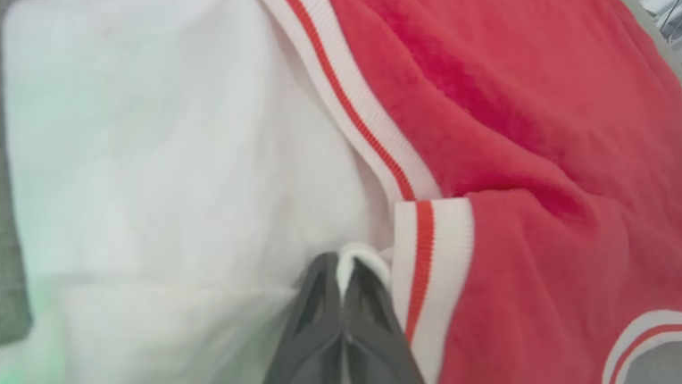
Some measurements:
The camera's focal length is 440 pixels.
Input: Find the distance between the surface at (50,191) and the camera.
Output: 0.078 m
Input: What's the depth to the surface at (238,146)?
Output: 0.108 m
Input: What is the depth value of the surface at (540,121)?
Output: 0.173 m
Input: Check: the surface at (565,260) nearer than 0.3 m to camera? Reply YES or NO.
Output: YES
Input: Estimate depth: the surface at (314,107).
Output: 0.129 m
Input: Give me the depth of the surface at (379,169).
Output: 0.128 m
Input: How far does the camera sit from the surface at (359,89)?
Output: 0.131 m
